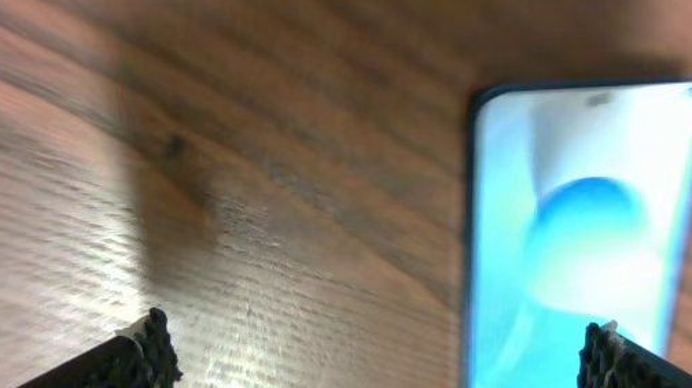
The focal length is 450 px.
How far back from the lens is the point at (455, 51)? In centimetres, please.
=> 11.8 cm.
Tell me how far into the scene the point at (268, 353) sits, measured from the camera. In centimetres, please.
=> 13.4 cm.
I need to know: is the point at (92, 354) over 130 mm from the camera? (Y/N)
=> N.
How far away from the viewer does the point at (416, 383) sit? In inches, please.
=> 5.7 in.
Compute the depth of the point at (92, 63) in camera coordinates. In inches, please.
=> 4.2 in.
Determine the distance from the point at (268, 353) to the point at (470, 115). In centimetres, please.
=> 9.1 cm.
